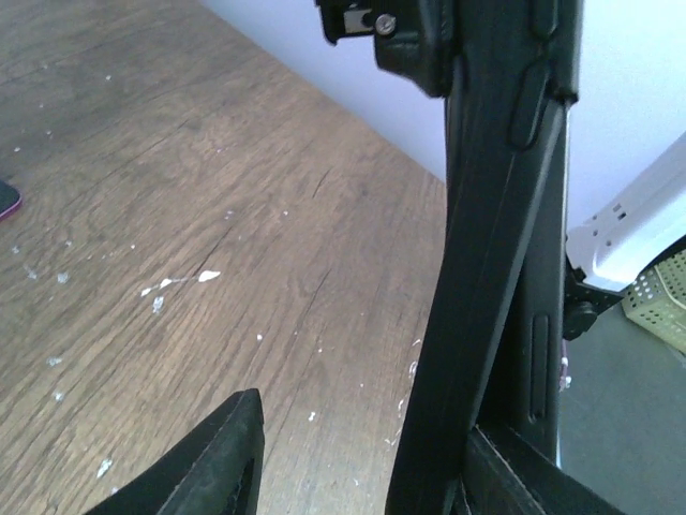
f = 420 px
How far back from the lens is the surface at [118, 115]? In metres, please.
0.41 metres
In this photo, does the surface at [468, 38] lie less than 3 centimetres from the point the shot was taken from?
No
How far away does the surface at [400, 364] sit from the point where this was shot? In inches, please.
17 inches
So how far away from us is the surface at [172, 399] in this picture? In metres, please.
0.29 metres
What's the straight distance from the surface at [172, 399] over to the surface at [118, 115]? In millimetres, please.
290 millimetres
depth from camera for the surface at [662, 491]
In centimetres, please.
52 centimetres
